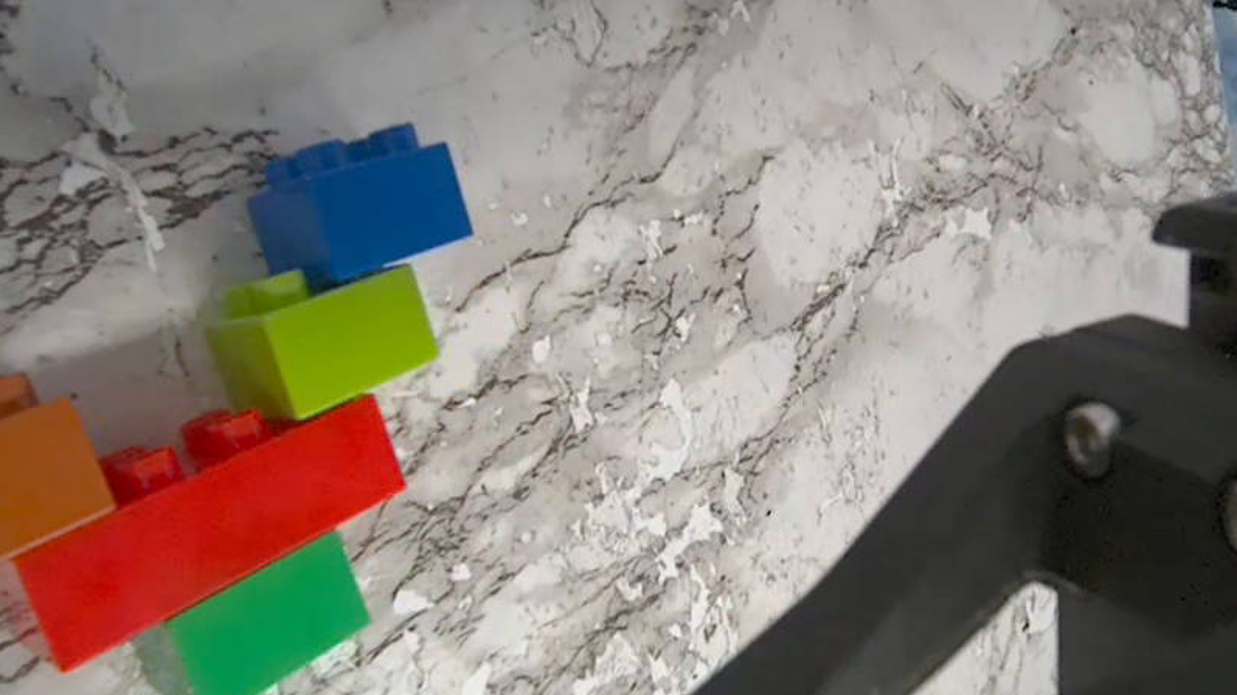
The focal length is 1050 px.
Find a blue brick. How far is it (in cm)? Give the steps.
Location: (367, 202)
Edge pixels: (260, 238), (455, 173)
Span in the image = √((455 - 260)² + (238 - 173)²) = 206 px
Real span ≈ 4.1 cm
Depth = focal length × real span / span in the image = 1050 × 4.1 / 206 = 20.9 cm
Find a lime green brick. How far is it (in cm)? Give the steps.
Location: (304, 351)
Edge pixels: (220, 370), (422, 303)
Span in the image = √((422 - 220)² + (370 - 303)²) = 213 px
Real span ≈ 4.1 cm
Depth = focal length × real span / span in the image = 1050 × 4.1 / 213 = 20.2 cm
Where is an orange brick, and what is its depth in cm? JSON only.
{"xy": [5, 486], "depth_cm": 16.2}
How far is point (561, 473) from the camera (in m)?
0.275
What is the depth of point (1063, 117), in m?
0.482
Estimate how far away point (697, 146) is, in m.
0.316
